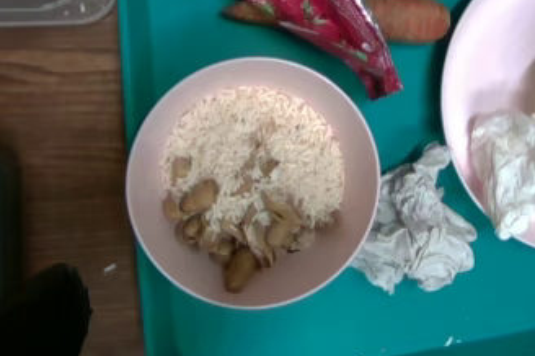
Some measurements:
Which vertical line of a 3x3 composition grid lies closer to the teal tray seen at (359,342): left or right?
right
If this photo were printed and then turned round through a half circle, which side would the teal tray seen at (359,342) be on, left or right?
left
